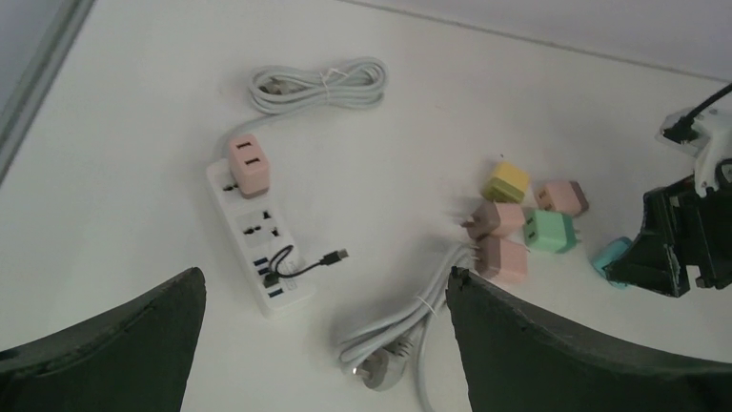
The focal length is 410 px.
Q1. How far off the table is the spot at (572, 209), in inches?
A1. 1.0 inches.

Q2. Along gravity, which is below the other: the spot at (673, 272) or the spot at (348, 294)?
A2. The spot at (348, 294).

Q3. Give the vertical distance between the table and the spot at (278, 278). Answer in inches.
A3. 1.2 inches.

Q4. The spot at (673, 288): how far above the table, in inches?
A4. 3.2 inches.

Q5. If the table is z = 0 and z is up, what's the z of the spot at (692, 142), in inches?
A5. 6.2 inches.

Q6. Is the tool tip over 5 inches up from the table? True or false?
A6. True.

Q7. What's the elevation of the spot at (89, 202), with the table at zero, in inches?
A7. 0.0 inches.

